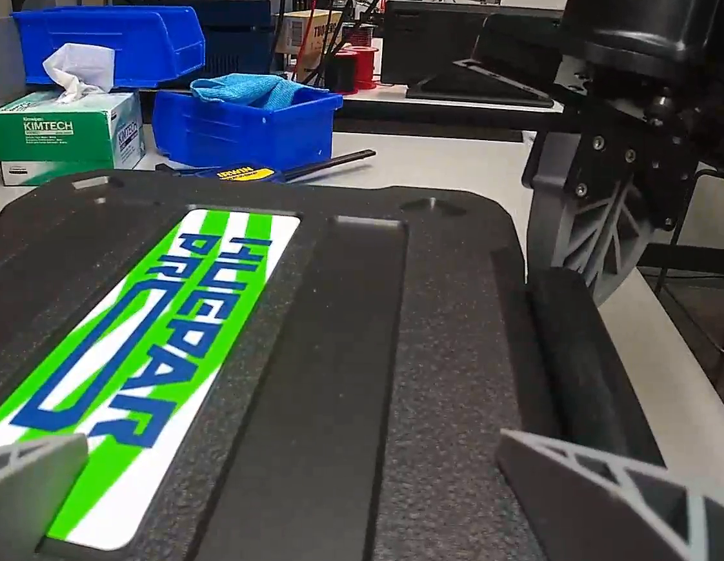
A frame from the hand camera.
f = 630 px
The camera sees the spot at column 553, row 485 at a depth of 10.0 cm.
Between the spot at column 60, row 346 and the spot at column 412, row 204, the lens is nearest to the spot at column 60, row 346.
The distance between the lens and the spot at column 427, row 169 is 67.3 cm.
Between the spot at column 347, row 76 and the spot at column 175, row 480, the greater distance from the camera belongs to the spot at column 347, row 76.
